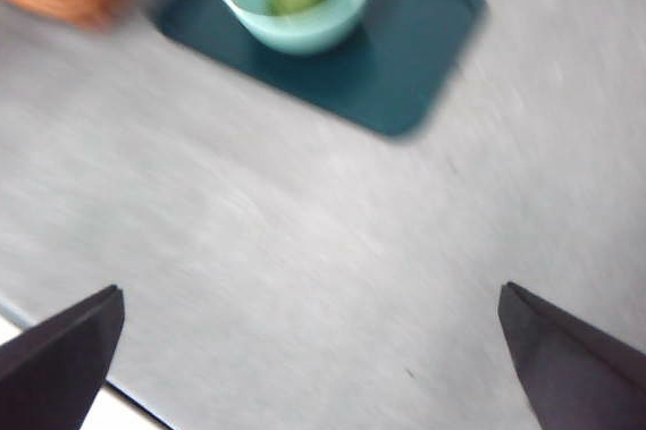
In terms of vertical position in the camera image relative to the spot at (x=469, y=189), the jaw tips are further down.
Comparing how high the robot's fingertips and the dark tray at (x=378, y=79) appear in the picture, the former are lower.
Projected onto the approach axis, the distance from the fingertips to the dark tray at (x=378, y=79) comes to 12.6in.
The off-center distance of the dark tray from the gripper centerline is 2.2in right.
